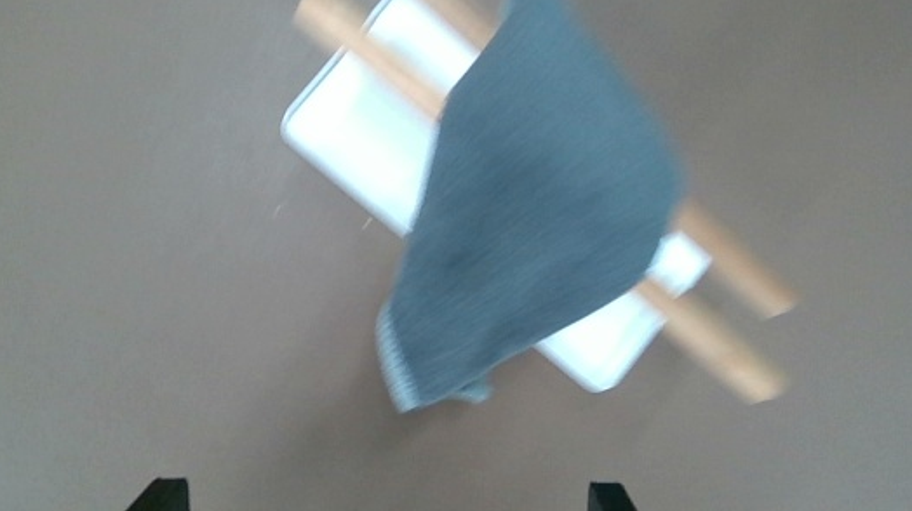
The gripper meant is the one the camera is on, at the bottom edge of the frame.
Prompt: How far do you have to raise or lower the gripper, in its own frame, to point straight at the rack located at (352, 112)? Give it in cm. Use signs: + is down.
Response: -11.4

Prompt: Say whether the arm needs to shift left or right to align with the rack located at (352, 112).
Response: left

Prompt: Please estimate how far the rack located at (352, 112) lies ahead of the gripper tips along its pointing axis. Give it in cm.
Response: 21.8

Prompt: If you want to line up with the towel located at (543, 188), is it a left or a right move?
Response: right

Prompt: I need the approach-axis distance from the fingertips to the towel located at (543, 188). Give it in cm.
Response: 7.4

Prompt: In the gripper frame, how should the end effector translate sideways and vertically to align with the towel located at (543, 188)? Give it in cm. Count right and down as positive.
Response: [4.7, -7.4]

